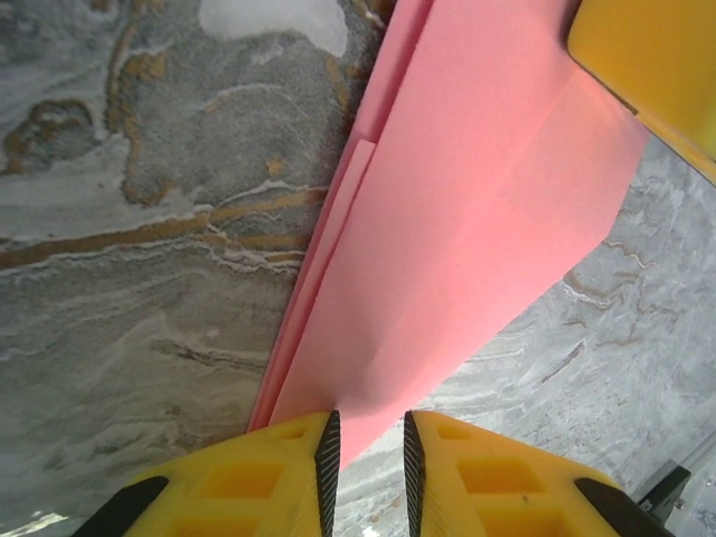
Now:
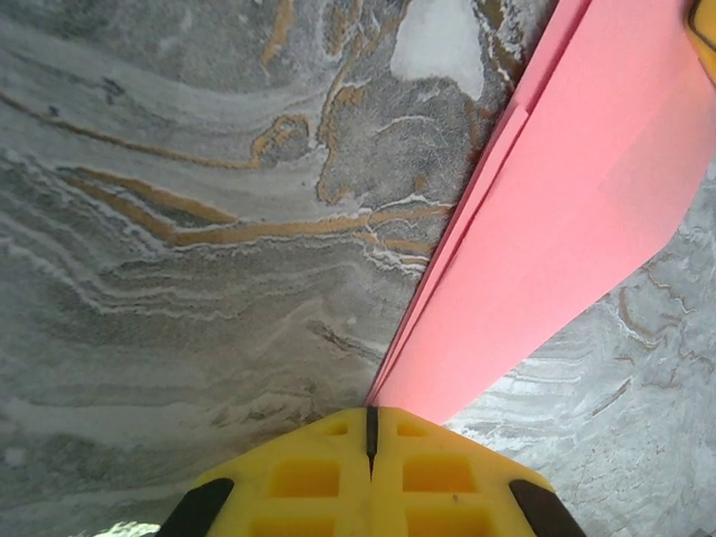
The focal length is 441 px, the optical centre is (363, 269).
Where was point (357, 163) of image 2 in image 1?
[177, 152]
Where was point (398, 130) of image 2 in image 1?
[230, 105]
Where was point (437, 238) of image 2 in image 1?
[314, 228]
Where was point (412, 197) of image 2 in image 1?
[267, 184]
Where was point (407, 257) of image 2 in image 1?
[275, 254]
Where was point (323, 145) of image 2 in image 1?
[120, 135]
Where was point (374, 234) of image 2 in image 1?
[221, 233]
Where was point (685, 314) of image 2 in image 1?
[642, 269]
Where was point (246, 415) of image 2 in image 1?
[92, 451]
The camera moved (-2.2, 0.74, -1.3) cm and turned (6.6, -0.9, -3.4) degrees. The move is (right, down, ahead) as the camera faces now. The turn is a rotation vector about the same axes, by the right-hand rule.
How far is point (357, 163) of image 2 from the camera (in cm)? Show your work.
Same point in image 1: (177, 152)
Lens distortion: small
Corrected for the turn = (177, 152) rotated by (-6.6, 0.9, 3.4) degrees = (195, 195)
Parallax in x = 195 − 357 = -162 px
Pixels from centre = 195 − 363 = -168 px
Depth = (focal length × move right − pixels from centre × move ahead) / parallax = (441 × (-2.2) − (-168) × (-1.3)) / (-162) = (-970.2 − 218.4) / (-162) = -1188.6 / (-162) = 7.3 cm
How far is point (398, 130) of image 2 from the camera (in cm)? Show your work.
Same point in image 1: (230, 105)
Lens distortion: small
Corrected for the turn = (230, 105) rotated by (-6.6, 0.9, 3.4) degrees = (250, 154)
Parallax in x = 250 − 398 = -148 px
Pixels from centre = 250 − 363 = -113 px
Depth = (focal length × move right − pixels from centre × move ahead) / parallax = (441 × (-2.2) − (-113) × (-1.3)) / (-148) = (-970.2 − 146.9) / (-148) = -1117.1 / (-148) = 7.5 cm
